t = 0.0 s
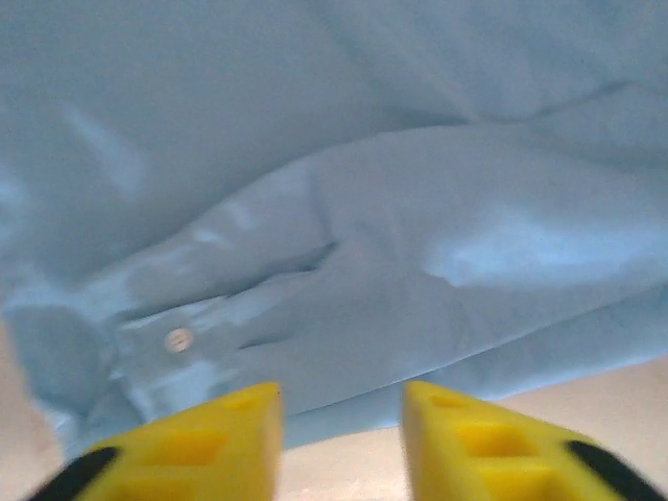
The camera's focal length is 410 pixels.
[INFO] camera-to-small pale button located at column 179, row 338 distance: 0.23 m
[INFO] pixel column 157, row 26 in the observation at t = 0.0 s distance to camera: 0.24 m
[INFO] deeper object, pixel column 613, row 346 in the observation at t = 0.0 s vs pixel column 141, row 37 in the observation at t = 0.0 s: pixel column 613, row 346 in the observation at t = 0.0 s
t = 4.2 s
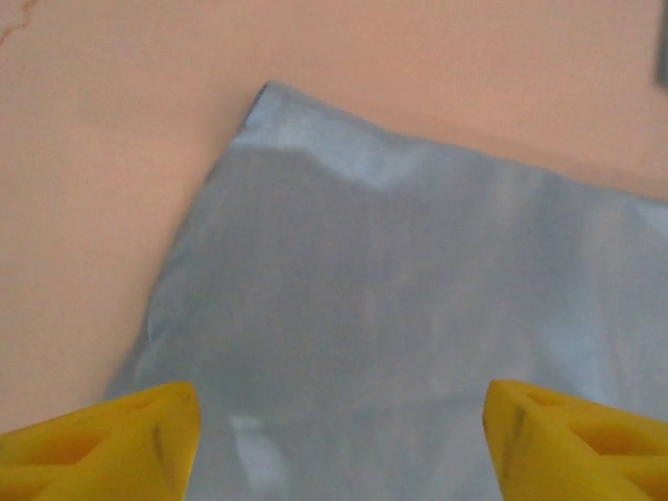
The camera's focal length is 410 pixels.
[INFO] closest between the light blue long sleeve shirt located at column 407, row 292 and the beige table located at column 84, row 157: the beige table
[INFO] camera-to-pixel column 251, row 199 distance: 0.17 m
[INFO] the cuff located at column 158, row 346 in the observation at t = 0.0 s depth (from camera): 0.23 m
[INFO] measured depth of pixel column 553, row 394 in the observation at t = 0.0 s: 0.27 m
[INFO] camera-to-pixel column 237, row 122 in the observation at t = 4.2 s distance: 0.16 m
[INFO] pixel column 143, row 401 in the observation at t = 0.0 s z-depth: 0.23 m
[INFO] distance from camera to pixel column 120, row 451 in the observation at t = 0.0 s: 0.06 m
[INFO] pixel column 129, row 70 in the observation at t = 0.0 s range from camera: 0.24 m
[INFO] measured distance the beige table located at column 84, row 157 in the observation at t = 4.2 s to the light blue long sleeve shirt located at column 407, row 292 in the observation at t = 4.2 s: 0.14 m
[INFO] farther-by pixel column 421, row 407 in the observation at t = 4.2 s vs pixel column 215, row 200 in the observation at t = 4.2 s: 0.03 m
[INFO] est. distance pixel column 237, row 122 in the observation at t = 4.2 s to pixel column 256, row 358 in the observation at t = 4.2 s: 0.10 m
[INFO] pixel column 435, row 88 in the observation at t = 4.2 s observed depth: 0.18 m
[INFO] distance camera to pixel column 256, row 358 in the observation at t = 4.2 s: 0.17 m
